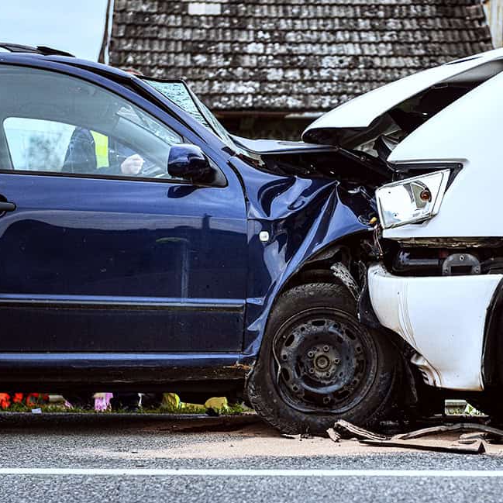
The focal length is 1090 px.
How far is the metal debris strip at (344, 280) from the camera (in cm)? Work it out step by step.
Endpoints: (332, 264), (360, 294)
Physical span ≈ 19.3 cm
Span in the image = √((360 − 332)² + (294 − 264)²) = 41 px
Depth = focal length × physical span ÷ span in the image = 1090 × 19.3 ÷ 41 = 513.1 cm
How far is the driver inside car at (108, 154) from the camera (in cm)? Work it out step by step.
Endpoints: (64, 158), (145, 161)
Physical span ≈ 37.9 cm
Span in the image = √((145 − 64)² + (161 − 158)²) = 81 px
Depth = focal length × physical span ÷ span in the image = 1090 × 37.9 ÷ 81 = 510.0 cm
